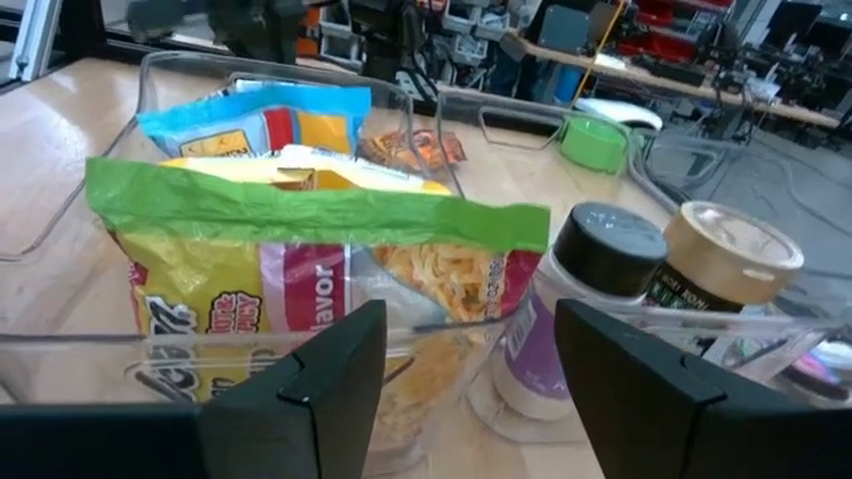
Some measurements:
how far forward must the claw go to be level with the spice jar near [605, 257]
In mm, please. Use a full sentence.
To be level with the spice jar near [605, 257], the gripper must still advance 67 mm.

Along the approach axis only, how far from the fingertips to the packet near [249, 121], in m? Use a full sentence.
The packet near [249, 121] lies ahead of the gripper tips, along the gripper axis, by 0.152 m.

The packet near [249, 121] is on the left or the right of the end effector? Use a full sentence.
Relative to my fingers, the packet near [249, 121] is on my left.

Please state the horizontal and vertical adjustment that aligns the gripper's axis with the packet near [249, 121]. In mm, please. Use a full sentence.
Aligning the claw with the packet near [249, 121] in the end effector's frame takes 111 mm to the left and 34 mm up.

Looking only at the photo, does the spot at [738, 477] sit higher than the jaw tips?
No.

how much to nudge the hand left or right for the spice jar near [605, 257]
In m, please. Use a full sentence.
The off-center distance of the spice jar near [605, 257] from the gripper centerline is 0.061 m to the right.

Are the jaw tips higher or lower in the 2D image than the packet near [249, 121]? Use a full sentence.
In the 2D image, the jaw tips appear lower than the packet near [249, 121].

